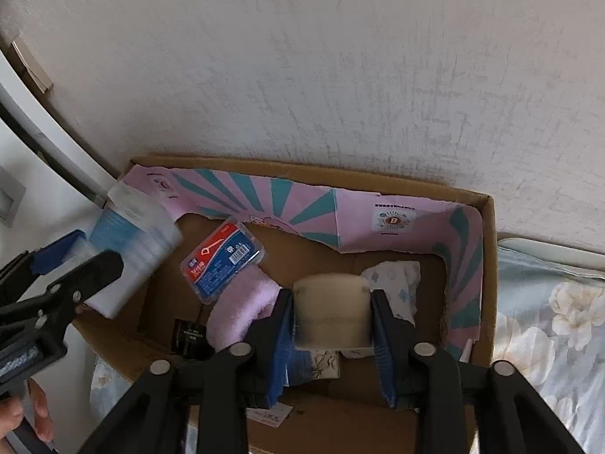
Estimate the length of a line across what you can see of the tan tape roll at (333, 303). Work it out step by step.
Physical size ≈ 3.1 cm
Edge pixels: (330, 273), (333, 350)
Size in pixels = √((333 - 330)² + (350 - 273)²) = 77 px
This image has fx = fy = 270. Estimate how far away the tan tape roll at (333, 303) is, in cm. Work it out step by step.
Distance from the camera = focal length · physical size / size in pixels = 270 · 3.1 / 77 = 10.9 cm
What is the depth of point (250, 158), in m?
0.208
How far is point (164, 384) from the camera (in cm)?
5.6
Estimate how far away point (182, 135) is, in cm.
20.1
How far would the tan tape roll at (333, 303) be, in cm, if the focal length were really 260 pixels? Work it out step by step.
Distance from the camera = focal length · physical size / size in pixels = 260 · 3.1 / 77 = 10.5 cm
